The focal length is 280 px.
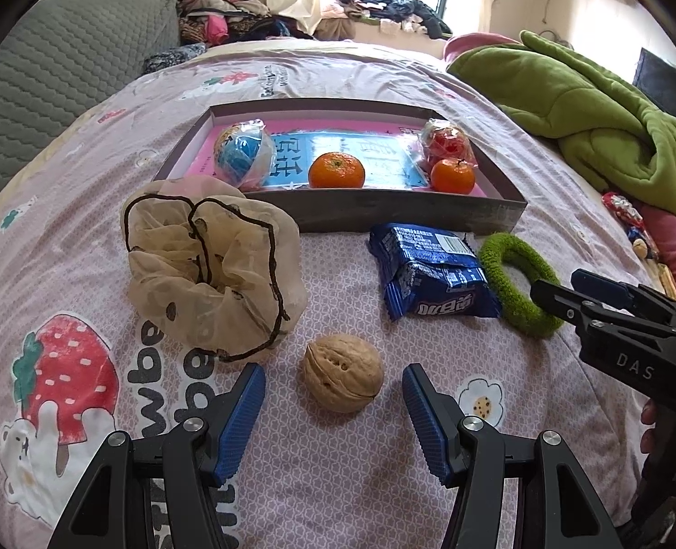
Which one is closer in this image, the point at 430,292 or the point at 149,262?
the point at 149,262

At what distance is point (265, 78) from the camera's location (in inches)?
17.64

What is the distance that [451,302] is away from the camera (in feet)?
0.457

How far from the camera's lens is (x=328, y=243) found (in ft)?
0.584

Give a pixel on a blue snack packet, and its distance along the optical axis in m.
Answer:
[431,269], 0.136 m

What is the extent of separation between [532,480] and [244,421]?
97 millimetres

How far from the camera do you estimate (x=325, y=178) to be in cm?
18.2

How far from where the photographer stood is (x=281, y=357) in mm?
125

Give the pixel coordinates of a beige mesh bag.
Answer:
[214,266]

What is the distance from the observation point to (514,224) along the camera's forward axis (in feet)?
0.684

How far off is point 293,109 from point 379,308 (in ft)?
0.963

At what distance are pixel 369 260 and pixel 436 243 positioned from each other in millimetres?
41

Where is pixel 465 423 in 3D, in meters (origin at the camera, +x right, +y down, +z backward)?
(0.040, 0.045, -0.071)

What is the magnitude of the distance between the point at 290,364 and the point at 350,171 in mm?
130

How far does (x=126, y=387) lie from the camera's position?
0.107 metres

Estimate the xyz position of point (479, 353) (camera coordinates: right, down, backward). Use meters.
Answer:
(0.078, 0.042, -0.136)

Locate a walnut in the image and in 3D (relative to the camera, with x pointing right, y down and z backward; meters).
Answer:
(343, 373), at (0.002, 0.038, -0.102)

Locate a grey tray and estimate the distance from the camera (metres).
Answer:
(409,210), 0.184 metres

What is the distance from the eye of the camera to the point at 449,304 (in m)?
0.141

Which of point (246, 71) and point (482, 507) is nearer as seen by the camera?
point (482, 507)

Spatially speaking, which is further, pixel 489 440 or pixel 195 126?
pixel 195 126
